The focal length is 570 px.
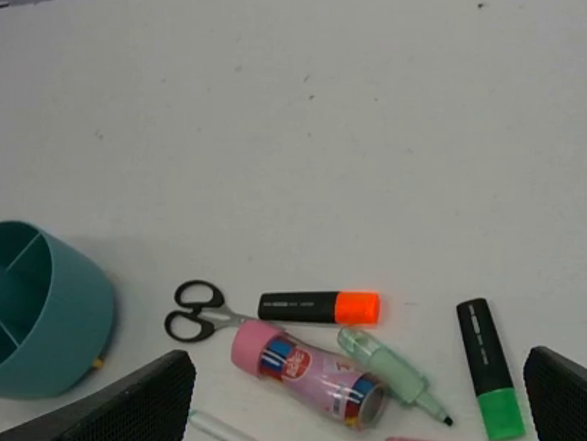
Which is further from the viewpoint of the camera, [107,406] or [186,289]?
[186,289]

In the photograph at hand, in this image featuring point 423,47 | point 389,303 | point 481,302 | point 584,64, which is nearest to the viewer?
point 481,302

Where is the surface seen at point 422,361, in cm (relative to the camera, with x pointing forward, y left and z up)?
(42.1, -9.8, -10.8)

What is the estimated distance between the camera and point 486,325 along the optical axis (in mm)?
403

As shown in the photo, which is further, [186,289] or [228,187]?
[228,187]

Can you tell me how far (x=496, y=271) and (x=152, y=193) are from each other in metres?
0.365

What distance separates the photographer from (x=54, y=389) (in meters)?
0.510

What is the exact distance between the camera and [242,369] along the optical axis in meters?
0.452

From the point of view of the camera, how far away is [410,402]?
1.320 feet

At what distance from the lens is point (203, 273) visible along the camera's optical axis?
0.546 m

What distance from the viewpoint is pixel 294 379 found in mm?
415

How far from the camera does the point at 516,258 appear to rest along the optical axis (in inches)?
16.94

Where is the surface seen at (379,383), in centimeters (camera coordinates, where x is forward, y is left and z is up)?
(39.5, -6.1, -11.6)

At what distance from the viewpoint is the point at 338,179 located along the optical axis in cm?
53.5

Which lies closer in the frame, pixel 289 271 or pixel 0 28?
pixel 289 271

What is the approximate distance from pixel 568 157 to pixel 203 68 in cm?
41.7

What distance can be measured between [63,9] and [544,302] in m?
0.765

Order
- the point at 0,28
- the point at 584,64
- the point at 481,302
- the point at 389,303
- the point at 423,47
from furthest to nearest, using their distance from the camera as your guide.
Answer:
the point at 0,28 → the point at 423,47 → the point at 584,64 → the point at 389,303 → the point at 481,302

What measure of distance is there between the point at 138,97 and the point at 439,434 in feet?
1.690

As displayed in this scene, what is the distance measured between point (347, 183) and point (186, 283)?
17.6 centimetres

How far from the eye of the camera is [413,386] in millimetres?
403

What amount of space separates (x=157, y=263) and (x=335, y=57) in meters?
0.278

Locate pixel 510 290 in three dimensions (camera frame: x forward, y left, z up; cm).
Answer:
(42.0, -16.7, -5.3)
